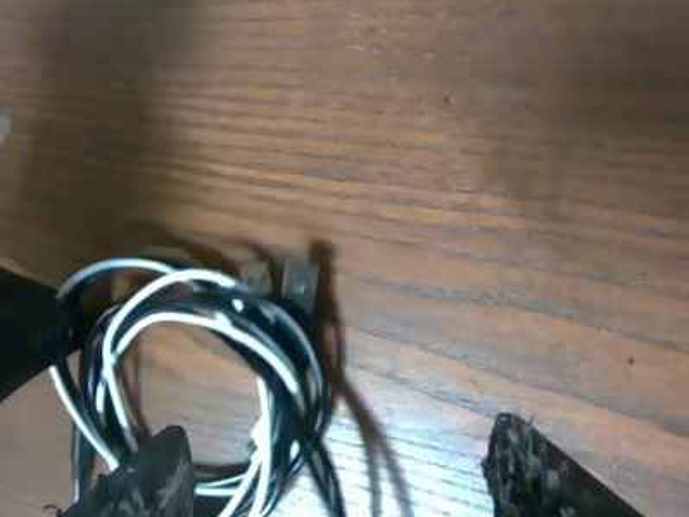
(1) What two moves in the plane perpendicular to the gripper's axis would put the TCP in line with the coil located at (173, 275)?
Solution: 0.063 m to the left, then 0.023 m down.
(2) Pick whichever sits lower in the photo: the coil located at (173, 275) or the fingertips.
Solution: The fingertips.
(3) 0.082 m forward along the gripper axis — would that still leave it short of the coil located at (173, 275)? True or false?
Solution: True.
